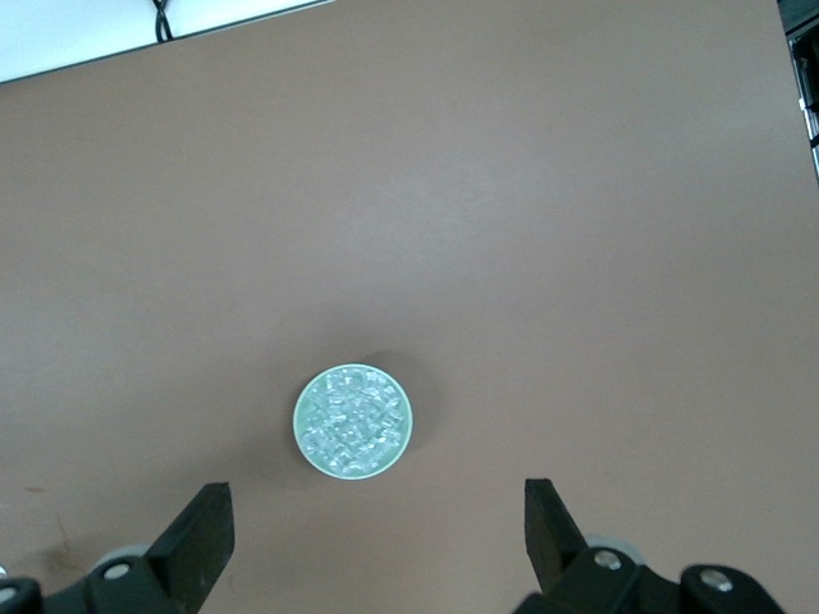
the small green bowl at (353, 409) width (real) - 13.6 centimeters
